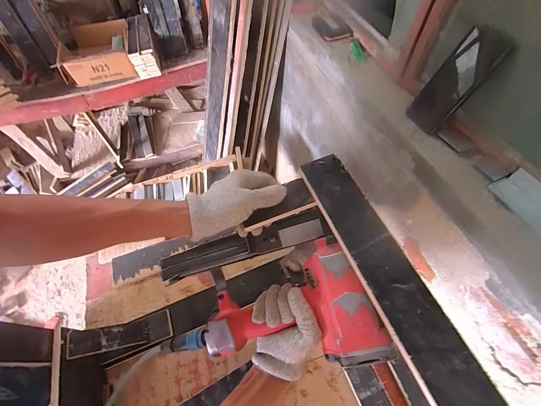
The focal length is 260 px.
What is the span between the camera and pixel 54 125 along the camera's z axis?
1772mm

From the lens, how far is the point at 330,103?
71.7 cm

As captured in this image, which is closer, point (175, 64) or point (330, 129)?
point (330, 129)

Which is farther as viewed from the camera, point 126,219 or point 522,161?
point 522,161

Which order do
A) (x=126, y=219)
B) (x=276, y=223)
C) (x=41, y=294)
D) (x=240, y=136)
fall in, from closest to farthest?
(x=126, y=219) < (x=276, y=223) < (x=240, y=136) < (x=41, y=294)

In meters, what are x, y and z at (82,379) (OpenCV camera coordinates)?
(-0.399, 0.376, 0.553)

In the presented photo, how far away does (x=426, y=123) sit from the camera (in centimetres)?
50.3

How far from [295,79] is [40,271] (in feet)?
5.35

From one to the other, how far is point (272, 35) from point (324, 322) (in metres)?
0.87

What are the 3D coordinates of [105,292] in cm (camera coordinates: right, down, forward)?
(-45.1, 24.4, 71.0)

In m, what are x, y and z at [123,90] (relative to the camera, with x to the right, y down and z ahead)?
(-0.724, -0.553, 1.279)

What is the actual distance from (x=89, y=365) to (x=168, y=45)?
4.495 ft

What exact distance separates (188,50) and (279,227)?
4.551 feet

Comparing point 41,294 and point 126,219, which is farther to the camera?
point 41,294

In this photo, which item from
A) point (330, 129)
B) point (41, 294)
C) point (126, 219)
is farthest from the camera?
point (41, 294)

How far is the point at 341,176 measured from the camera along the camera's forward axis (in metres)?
0.37

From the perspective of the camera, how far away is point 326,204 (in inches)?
13.83

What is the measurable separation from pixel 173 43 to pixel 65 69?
0.50 metres

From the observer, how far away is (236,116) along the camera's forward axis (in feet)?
3.37

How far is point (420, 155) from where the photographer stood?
476 millimetres

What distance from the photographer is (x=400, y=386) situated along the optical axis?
56.5cm

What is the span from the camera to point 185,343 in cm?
40.9

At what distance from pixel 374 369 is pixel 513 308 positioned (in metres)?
0.31
